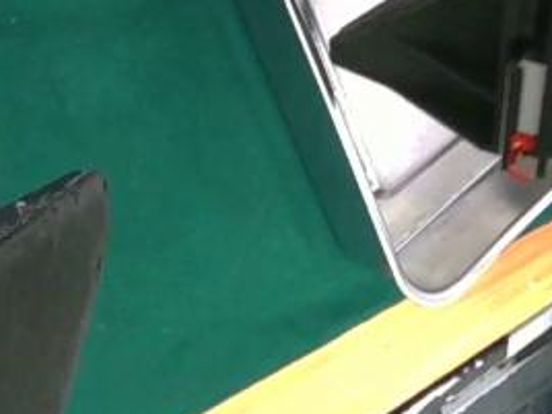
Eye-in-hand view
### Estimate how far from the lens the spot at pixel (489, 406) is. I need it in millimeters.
453 millimeters

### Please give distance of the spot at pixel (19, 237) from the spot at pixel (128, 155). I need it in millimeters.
187 millimeters

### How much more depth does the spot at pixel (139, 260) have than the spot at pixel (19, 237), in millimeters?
195 millimeters

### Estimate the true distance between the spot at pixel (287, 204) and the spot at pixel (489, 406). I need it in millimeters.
191 millimeters

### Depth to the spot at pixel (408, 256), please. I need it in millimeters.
377 millimeters

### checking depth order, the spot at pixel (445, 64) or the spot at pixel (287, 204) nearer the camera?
The spot at pixel (445, 64)

